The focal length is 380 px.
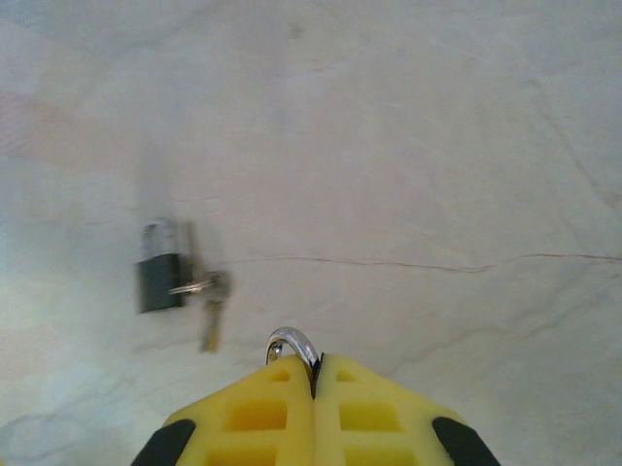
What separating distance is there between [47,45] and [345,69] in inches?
12.94

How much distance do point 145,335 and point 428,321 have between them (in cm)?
16.3

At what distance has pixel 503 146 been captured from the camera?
0.118 metres

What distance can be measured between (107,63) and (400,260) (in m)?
0.260

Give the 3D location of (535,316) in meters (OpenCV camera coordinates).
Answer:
(0.066, 0.024, 0.109)

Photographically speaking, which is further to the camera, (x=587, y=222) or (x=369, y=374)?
(x=587, y=222)

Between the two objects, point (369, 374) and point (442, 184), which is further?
point (442, 184)

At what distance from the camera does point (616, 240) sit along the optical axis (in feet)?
0.330

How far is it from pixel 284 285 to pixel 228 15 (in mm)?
146

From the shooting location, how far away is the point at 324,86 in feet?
0.525

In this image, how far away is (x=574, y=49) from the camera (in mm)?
109

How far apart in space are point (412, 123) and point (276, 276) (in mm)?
83

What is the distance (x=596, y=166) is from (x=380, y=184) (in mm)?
64

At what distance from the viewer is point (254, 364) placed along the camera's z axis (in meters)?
0.169

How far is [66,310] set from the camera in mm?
275

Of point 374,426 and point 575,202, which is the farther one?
point 575,202

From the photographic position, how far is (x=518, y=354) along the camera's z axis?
0.365ft

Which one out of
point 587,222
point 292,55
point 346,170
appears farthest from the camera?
point 292,55

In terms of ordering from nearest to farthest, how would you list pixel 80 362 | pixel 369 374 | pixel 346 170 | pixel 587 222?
pixel 369 374 < pixel 587 222 < pixel 346 170 < pixel 80 362

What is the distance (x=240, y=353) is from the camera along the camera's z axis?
174mm

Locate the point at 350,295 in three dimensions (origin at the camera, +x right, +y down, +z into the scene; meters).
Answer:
(0.017, 0.023, 0.145)

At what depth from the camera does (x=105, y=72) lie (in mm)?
273

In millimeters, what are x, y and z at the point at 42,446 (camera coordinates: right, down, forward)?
(-194, 156, 279)
